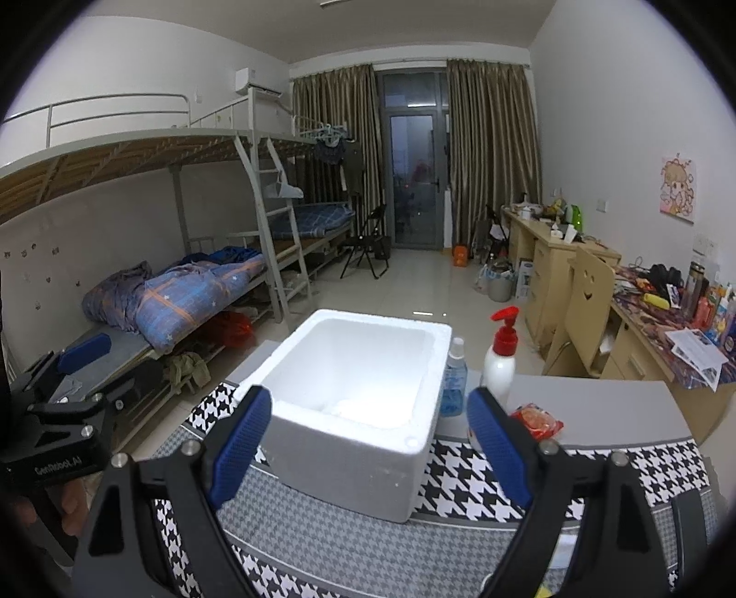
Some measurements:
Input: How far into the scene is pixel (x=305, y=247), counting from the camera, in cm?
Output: 259.3 cm
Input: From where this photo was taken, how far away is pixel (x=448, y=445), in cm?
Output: 34.5 cm
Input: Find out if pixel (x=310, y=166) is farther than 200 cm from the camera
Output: Yes
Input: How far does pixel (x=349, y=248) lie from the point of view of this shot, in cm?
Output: 363.0 cm
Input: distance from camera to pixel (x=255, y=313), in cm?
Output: 211.9 cm
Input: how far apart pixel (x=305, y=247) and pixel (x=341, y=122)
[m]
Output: 2.056 m
